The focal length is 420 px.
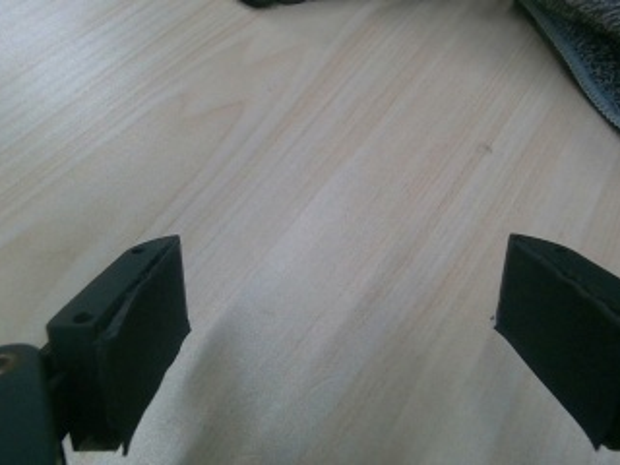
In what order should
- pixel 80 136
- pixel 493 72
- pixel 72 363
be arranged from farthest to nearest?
pixel 493 72, pixel 80 136, pixel 72 363

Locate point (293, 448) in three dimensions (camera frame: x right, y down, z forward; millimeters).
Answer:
(-4, 57, 110)

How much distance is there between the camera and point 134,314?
71 millimetres

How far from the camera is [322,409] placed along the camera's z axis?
11.5cm

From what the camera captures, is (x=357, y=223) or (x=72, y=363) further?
(x=357, y=223)

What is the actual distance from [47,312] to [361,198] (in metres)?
0.10

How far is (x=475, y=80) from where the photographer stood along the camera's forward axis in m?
0.18

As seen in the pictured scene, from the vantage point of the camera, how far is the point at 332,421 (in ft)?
0.37

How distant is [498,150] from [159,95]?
0.13 metres

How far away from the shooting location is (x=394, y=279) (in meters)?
0.13

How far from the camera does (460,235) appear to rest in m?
0.14

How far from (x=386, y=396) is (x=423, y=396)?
0.01 meters

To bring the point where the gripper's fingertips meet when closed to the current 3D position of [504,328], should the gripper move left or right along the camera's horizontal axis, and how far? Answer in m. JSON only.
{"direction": "right", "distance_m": 0.040}

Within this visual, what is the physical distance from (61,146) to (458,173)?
146mm

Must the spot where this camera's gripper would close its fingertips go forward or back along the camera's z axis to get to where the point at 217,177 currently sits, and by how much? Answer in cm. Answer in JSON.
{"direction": "forward", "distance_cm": 3.4}

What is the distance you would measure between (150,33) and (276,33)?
0.181 ft

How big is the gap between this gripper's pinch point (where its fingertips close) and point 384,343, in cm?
3.1

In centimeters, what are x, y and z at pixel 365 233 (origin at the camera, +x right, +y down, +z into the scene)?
(1.8, 0.0, 14.1)

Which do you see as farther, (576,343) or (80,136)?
(80,136)

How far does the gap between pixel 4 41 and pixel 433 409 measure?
218 millimetres

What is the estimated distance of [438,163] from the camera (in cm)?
15.6

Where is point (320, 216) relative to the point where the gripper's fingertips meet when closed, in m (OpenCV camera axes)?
(-0.003, -0.013, 0.029)

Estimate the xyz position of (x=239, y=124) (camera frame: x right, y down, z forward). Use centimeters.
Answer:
(-2.7, -4.1, 16.0)

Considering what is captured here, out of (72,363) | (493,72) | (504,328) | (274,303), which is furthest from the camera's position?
(493,72)

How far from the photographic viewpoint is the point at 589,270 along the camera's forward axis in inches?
3.08

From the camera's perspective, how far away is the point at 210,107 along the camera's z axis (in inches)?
6.42
